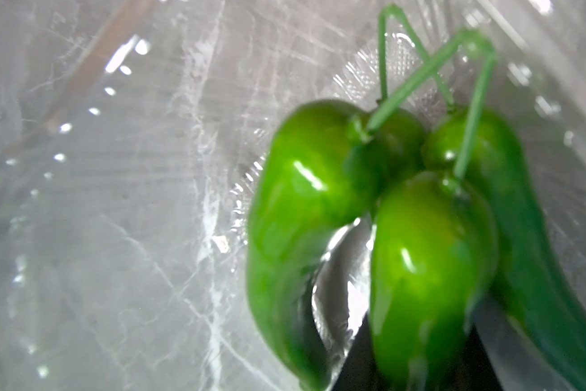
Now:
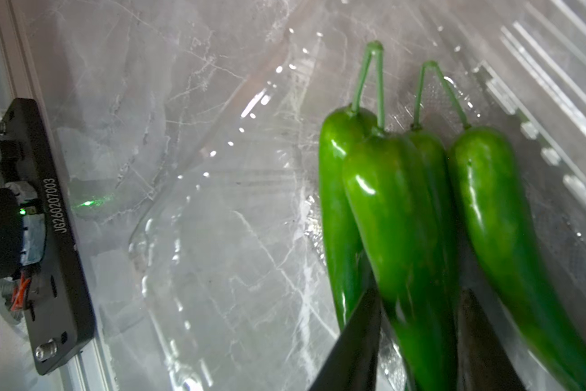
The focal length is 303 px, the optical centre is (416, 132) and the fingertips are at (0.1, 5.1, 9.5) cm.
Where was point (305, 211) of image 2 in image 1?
[211, 227]
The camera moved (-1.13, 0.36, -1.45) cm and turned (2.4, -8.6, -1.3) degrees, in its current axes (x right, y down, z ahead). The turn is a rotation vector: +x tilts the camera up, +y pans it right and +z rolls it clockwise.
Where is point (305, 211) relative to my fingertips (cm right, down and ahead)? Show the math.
Match in image 1: (211, 227)
Lens distortion: small
With the camera's turn undone = (211, 227) rotated by (-2.4, 8.6, 1.3) degrees = (267, 229)
Disparity in x = 267 - 305 = -38 px
Pixels from centre = 267 - 416 = -149 px
Depth = (focal length * move right - pixels from centre * move ahead) / disparity = (303 * (-1.13) - (-149) * (-1.45)) / (-38) = (-342.39 - 216.05) / (-38) = -558.44 / (-38) = 14.7 cm
Right of the camera ~ -5.4 cm
Down from the camera ~ 3.6 cm
Offset = (right, down, depth) - fingertips = (-5.4, 3.6, 14.7) - (0.1, 5.1, 9.5) = (-5.5, -1.5, 5.2) cm
Between the fingers? no
